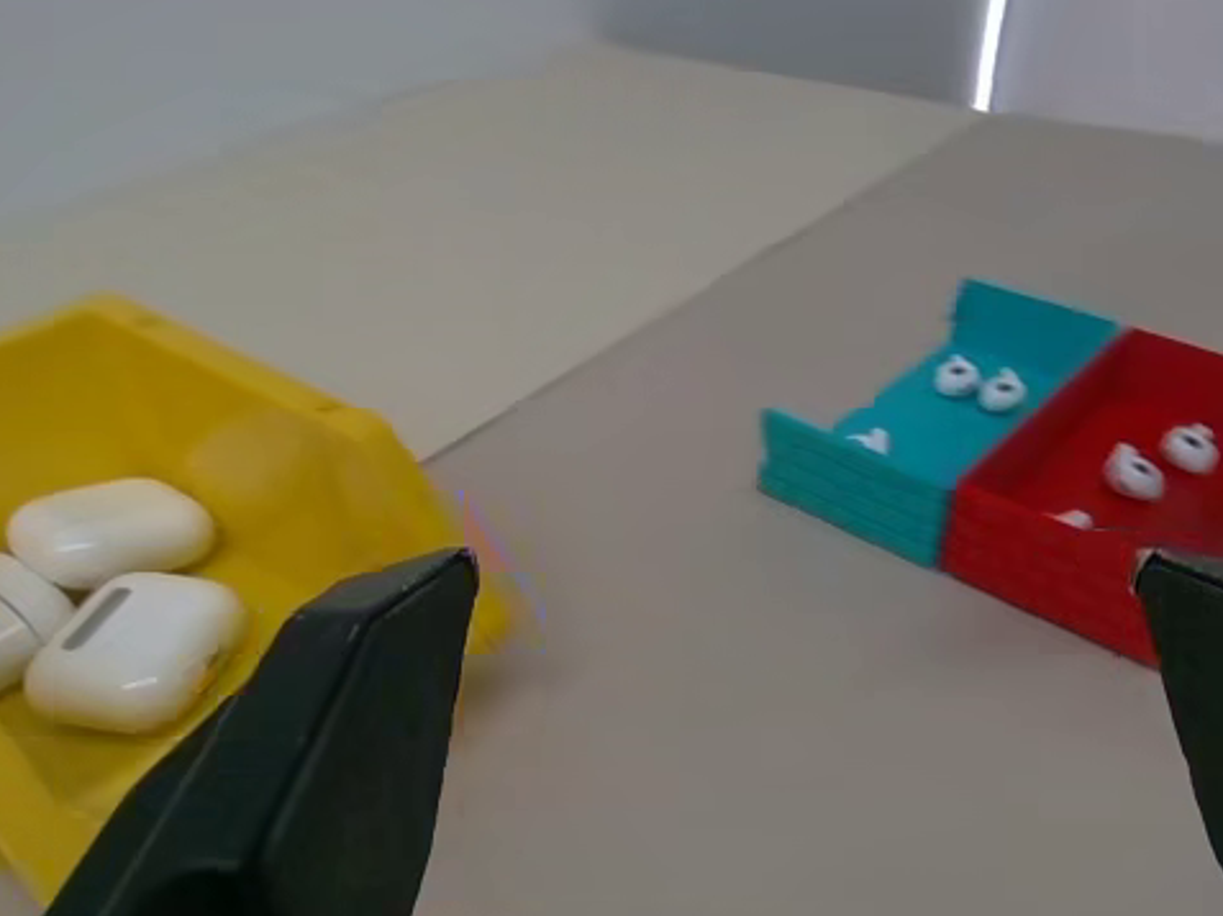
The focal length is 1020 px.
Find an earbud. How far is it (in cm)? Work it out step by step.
Pixel: (1134, 478)
Opposite edges: (1106, 460), (1163, 488)
Size in pixels = √((1163 − 1106)² + (488 − 460)²) = 64 px
Actual size ≈ 2.1 cm
Depth = focal length × actual size / size in pixels = 1020 × 2.1 / 64 = 33.5 cm
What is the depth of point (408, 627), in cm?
8.2
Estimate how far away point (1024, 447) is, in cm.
34.0
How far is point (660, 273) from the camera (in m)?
0.50
